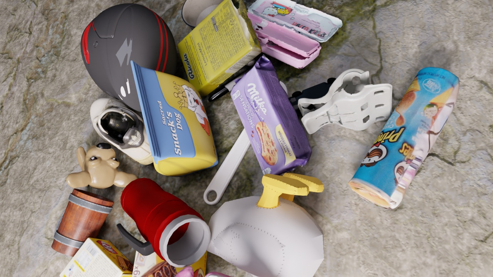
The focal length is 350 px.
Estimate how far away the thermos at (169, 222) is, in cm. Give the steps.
Edges: (120, 196), (204, 253)
Real span across the view ≈ 16.7 cm
Span in pixels = √((204 - 120)² + (253 - 196)²) = 102 px
Distance = focal length · real span / span in pixels = 350 · 16.7 / 102 = 57.3 cm
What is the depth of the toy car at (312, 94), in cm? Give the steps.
Edges: (296, 111), (334, 77)
Real span across the view ≈ 9.5 cm
Span in pixels = √((334 - 296)² + (111 - 77)²) = 51 px
Distance = focal length · real span / span in pixels = 350 · 9.5 / 51 = 65.2 cm
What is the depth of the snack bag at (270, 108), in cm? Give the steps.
Edges: (258, 58), (304, 165)
Real span across the view ≈ 20.2 cm
Span in pixels = √((304 - 258)² + (165 - 58)²) = 116 px
Distance = focal length · real span / span in pixels = 350 · 20.2 / 116 = 60.9 cm
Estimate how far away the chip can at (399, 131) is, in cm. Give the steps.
Edges: (449, 71), (369, 201)
Real span across the view ≈ 24.0 cm
Span in pixels = √((449 - 369)² + (201 - 71)²) = 153 px
Distance = focal length · real span / span in pixels = 350 · 24.0 / 153 = 54.9 cm
